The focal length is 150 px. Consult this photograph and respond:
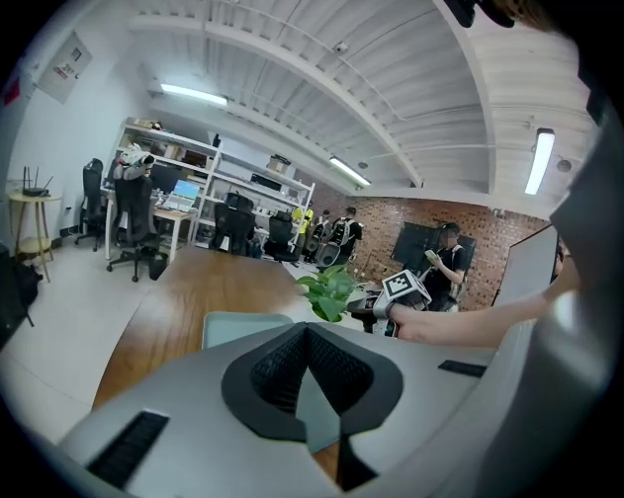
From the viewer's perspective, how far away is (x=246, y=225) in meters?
1.667

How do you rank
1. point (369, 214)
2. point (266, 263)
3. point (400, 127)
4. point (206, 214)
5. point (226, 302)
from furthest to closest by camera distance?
point (369, 214)
point (206, 214)
point (400, 127)
point (266, 263)
point (226, 302)

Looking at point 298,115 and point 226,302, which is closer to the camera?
point 226,302

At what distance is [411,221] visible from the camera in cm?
302.7

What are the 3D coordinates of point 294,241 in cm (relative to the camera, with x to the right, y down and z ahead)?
(-39.3, -16.4, 326.7)

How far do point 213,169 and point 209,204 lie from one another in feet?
2.355

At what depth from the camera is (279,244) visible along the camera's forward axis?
2732 mm

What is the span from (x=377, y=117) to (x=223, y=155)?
268.9cm

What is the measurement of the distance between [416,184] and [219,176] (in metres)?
4.032

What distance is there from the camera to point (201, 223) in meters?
2.499

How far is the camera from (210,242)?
1695 mm

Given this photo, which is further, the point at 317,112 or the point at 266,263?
the point at 317,112

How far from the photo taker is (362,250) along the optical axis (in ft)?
13.049

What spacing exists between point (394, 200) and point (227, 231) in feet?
12.565

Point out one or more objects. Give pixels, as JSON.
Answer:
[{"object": "plant", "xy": [329, 293]}]

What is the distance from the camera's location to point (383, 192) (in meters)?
3.813

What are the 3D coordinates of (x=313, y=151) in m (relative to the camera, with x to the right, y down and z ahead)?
(0.057, -2.309, 3.160)

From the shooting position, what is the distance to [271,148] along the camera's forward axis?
301.9cm
